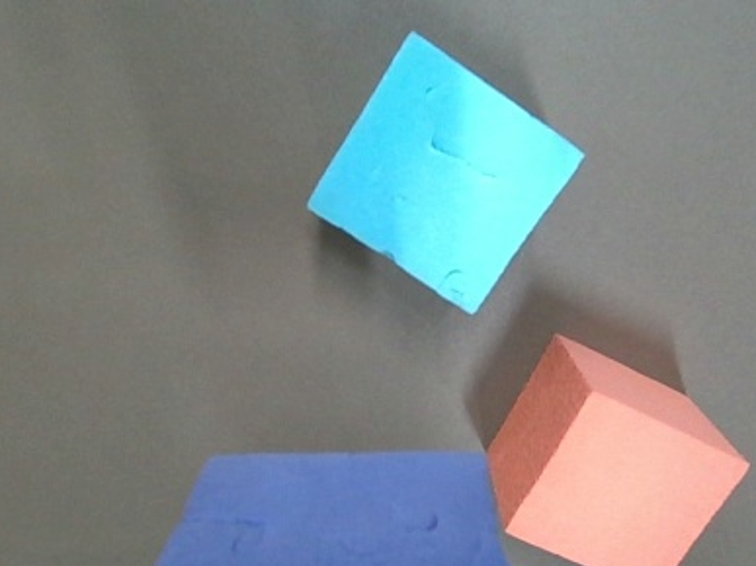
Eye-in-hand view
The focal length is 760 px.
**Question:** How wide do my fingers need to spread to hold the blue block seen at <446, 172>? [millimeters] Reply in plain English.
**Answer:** Roughly 59mm.

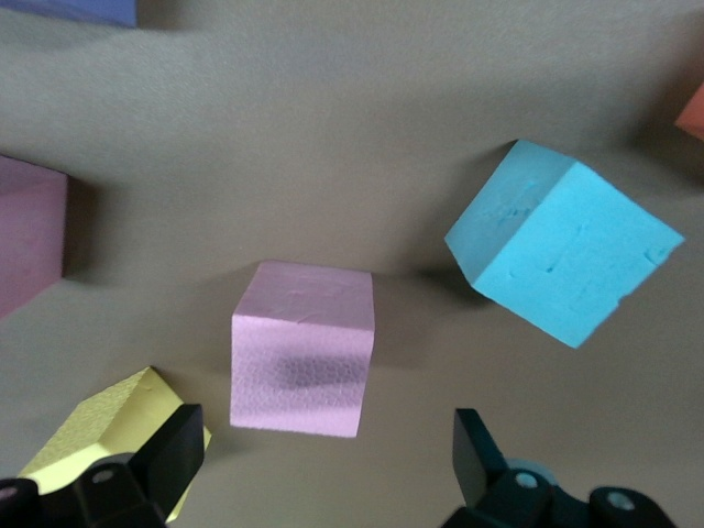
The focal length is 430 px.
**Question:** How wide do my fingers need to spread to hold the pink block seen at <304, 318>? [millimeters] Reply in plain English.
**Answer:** Roughly 58mm.

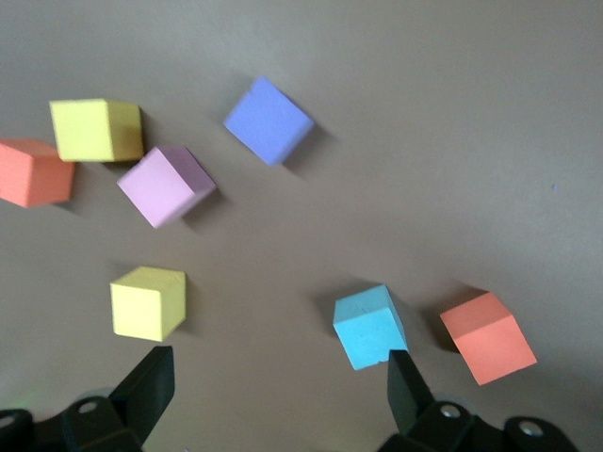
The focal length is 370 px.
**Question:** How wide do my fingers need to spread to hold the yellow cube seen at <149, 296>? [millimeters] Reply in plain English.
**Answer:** Roughly 82mm.

